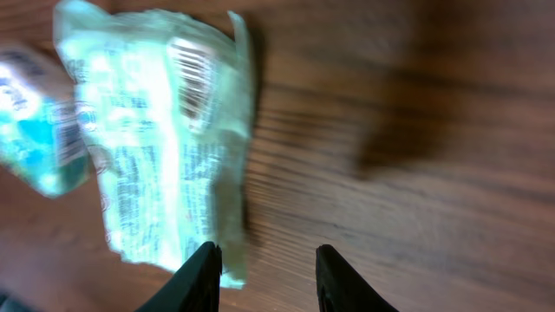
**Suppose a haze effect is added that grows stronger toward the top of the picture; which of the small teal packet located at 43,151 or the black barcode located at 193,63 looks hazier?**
the black barcode

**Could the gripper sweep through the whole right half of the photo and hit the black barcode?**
no

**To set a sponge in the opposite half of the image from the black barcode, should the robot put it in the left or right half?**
right

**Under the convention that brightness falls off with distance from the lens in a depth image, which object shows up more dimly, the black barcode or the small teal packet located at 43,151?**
the small teal packet

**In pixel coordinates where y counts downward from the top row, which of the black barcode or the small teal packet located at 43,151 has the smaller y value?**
the black barcode

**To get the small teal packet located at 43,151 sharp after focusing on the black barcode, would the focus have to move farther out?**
yes

